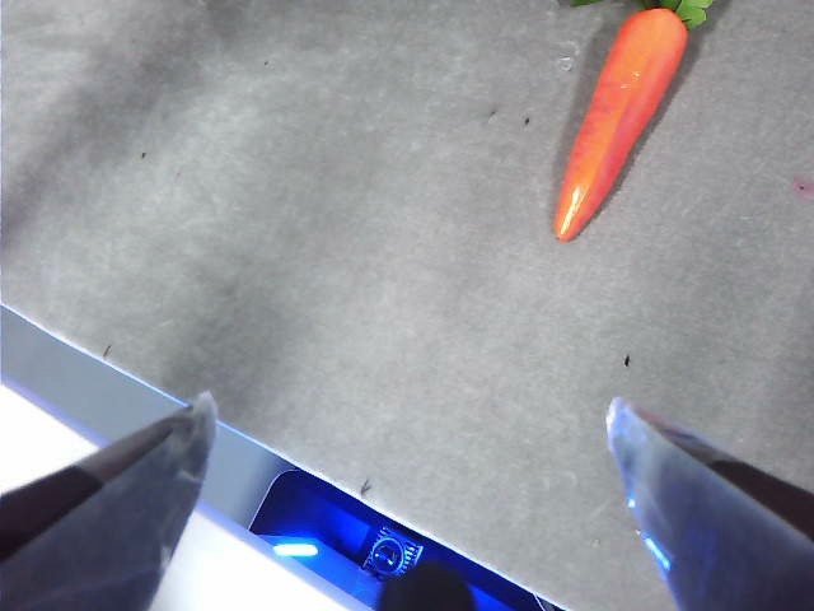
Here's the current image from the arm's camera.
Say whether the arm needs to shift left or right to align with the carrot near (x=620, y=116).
right

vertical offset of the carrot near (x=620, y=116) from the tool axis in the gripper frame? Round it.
5 cm up

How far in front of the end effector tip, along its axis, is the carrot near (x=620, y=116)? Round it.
22 cm

